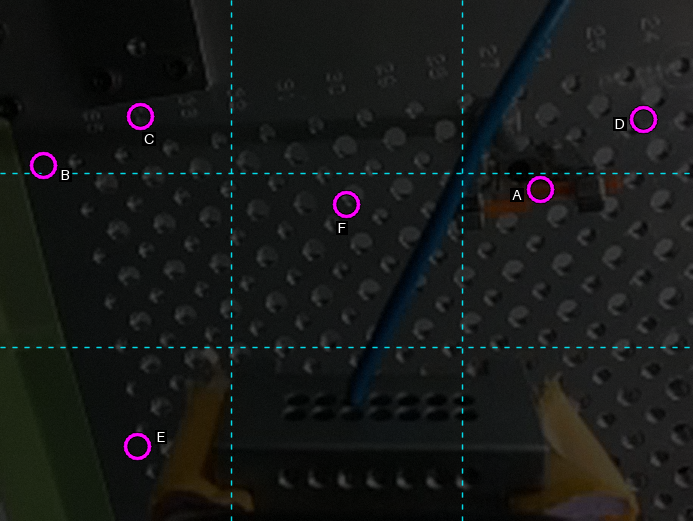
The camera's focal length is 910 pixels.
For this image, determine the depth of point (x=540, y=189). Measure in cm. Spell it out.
Twenty centimetres

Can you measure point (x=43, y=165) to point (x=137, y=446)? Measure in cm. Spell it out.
Thirteen centimetres

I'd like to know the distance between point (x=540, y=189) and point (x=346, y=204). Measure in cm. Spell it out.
Seventeen centimetres

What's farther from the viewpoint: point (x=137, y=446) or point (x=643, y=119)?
Point (x=137, y=446)

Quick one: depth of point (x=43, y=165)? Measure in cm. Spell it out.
Thirty-eight centimetres

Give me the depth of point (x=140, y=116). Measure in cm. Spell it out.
Thirty-seven centimetres

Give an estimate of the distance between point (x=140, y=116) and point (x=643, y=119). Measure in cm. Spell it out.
Twenty centimetres

